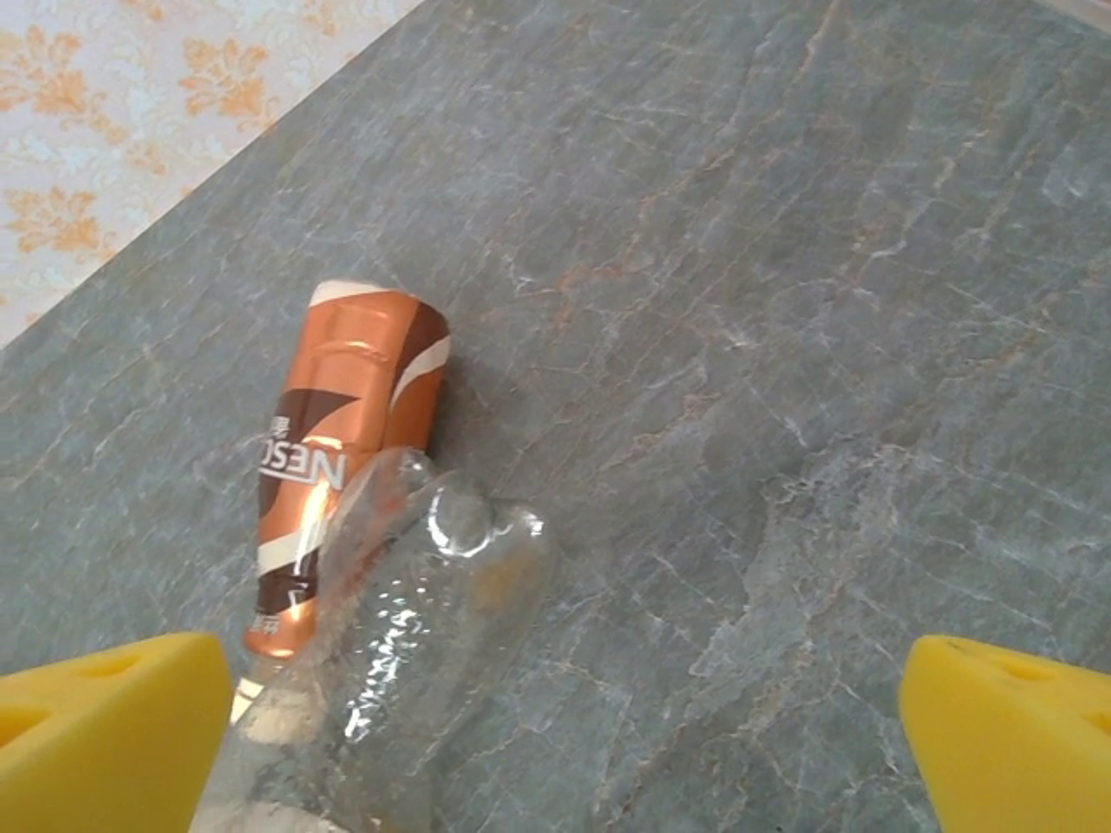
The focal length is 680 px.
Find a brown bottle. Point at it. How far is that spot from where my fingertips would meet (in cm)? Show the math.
Where the fingertips would meet: pixel (565, 665), depth: about 9.3 cm
Brown bottle: pixel (372, 351), depth: about 24.1 cm
Ahead = object depth - fingertip depth = 24.1 - 9.3 = 14.8 cm
Right of the fingertips: about -6.8 cm
Down from the fingertips: about -5.6 cm
Total distance = sqrt(ahead^2 + right^2 + down^2) = sqrt(14.8^2 + (-6.8)^2 + (-5.6)^2) = 17.2 cm
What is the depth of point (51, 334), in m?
0.45
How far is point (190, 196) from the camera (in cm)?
44.6
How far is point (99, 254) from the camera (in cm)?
45.4
